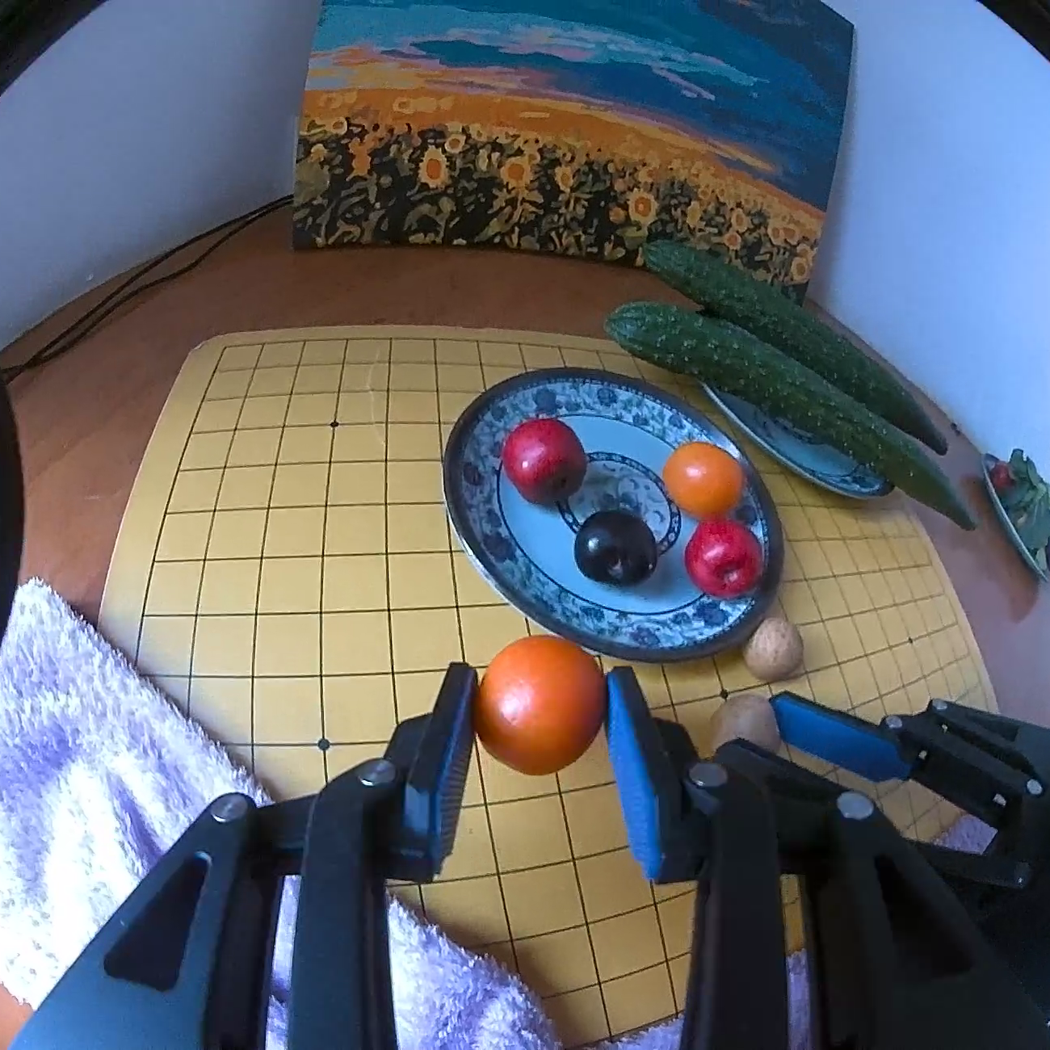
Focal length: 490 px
Give me the width of the orange fruit @ [540, 698], please.
Answer:
Roughly 29 mm.
Depth reading at the sunflower painting?
Answer:
Roughly 278 mm.
So how far is the fruit plate @ [630, 424] from the orange fruit @ [540, 698]?
Answer:
Roughly 167 mm.
